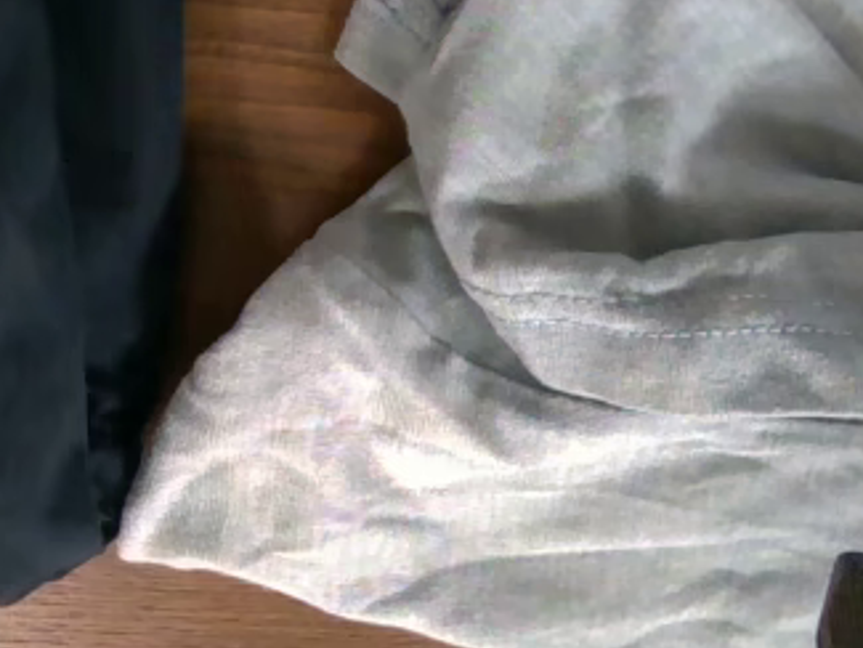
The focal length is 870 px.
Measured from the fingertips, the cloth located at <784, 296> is 9.8 cm away.
